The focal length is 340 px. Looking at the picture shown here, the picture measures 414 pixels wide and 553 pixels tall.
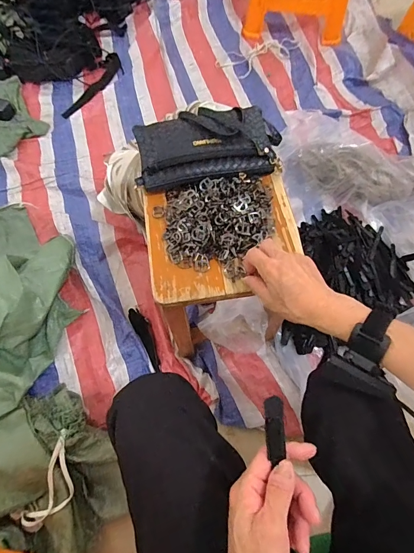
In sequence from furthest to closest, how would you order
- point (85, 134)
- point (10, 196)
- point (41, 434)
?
1. point (85, 134)
2. point (10, 196)
3. point (41, 434)

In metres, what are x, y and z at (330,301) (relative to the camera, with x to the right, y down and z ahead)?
(0.138, 0.028, 0.382)

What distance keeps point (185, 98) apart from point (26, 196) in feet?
1.984

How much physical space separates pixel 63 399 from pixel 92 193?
0.590 metres

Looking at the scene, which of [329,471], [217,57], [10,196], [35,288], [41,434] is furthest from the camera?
[217,57]

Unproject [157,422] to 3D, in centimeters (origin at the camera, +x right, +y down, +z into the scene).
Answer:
(-5.4, 15.8, 37.0)

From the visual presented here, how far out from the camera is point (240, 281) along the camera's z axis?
1.569 ft

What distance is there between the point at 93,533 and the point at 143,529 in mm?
413

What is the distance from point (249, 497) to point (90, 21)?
1.697 m

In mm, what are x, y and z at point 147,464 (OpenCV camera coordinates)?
(-63, 198, 359)

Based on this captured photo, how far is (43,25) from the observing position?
1.270 meters

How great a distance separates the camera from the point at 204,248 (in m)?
0.490

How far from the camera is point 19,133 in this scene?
1088 millimetres

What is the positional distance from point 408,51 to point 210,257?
3.694 feet

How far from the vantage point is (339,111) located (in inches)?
43.15

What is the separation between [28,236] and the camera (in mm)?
946

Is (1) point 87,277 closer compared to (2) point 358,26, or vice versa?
(1) point 87,277

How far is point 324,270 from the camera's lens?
82.6cm

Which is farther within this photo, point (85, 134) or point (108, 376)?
point (85, 134)

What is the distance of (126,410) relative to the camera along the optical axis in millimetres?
374

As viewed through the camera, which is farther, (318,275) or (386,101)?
(386,101)

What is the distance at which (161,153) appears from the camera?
0.519 metres

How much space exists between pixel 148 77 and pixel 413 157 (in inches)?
36.23
